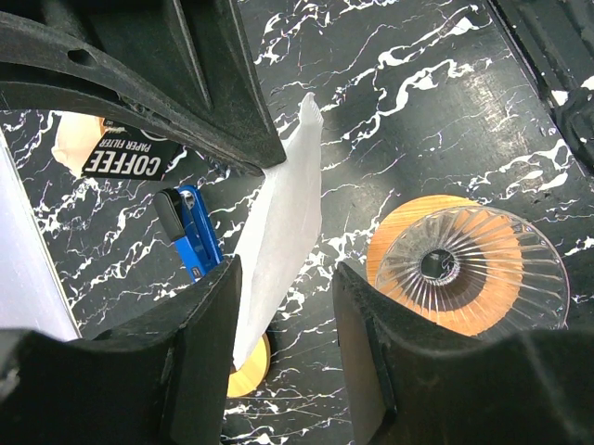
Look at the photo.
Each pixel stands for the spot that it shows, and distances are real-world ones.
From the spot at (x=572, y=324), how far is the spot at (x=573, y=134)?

about 7.0 inches

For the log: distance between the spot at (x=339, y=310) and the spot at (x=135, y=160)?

about 15.7 inches

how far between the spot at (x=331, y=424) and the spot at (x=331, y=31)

about 18.2 inches

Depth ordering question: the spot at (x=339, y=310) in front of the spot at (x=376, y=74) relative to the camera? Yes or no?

yes

